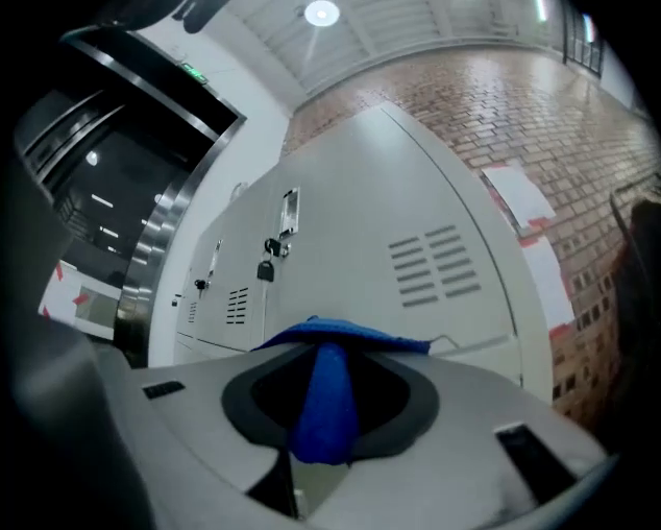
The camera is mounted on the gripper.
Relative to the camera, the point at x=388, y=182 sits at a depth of 17 centimeters.
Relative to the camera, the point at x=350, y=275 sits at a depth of 16 centimeters.
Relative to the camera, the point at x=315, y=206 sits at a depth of 22 centimeters.
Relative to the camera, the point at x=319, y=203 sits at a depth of 22 centimeters.
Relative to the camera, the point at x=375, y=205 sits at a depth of 17 centimeters.
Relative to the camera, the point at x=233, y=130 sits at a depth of 93 centimeters.
